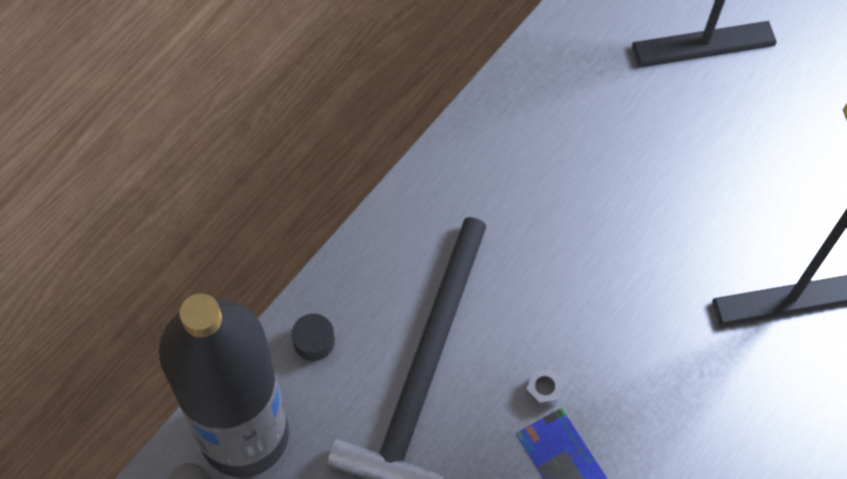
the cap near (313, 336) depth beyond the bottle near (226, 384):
25 cm
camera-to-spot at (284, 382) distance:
131 cm
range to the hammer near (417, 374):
129 cm
